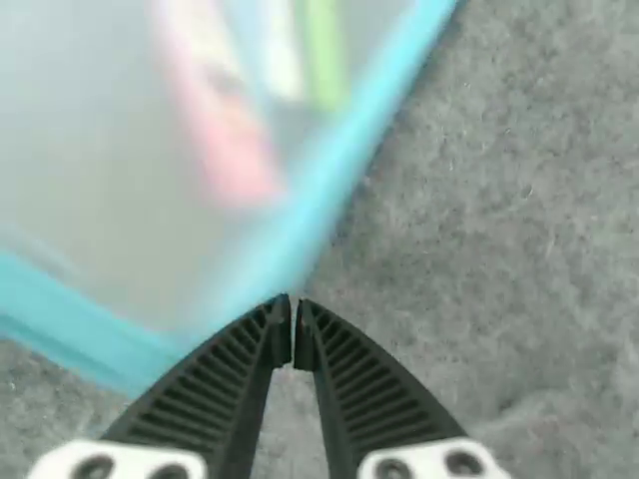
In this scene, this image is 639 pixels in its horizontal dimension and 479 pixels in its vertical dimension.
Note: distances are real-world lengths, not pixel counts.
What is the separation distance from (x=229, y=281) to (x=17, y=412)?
0.315 feet

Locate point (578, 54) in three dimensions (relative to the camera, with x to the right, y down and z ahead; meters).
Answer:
(0.108, -0.081, 0.196)

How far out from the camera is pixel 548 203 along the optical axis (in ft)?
0.640

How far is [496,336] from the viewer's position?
0.635 feet

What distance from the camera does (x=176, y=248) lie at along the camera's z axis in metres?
0.179

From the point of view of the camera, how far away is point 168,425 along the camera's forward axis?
8.0 centimetres

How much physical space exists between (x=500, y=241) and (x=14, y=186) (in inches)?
7.69

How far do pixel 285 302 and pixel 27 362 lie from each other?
12.0cm

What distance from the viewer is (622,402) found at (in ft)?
0.658

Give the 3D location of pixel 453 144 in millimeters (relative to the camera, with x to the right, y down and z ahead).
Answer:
(53, -40, 190)

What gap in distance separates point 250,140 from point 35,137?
8.0cm

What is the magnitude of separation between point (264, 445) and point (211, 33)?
0.166 meters

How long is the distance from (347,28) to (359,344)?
13.5cm

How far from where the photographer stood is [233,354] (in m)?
0.102

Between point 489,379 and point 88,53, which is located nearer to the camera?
point 88,53

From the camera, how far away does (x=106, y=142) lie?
0.570ft

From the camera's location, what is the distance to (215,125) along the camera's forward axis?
0.178 metres

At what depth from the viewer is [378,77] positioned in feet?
0.607

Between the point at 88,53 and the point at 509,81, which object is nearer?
the point at 88,53

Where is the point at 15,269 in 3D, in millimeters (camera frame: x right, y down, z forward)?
(-118, 11, 170)
